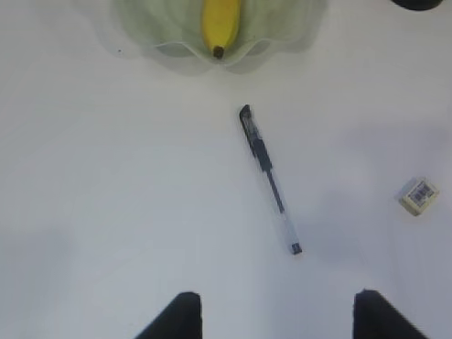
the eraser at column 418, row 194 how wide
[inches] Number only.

0.9

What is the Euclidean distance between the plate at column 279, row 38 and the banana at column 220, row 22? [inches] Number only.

3.0

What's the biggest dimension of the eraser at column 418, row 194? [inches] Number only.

1.3

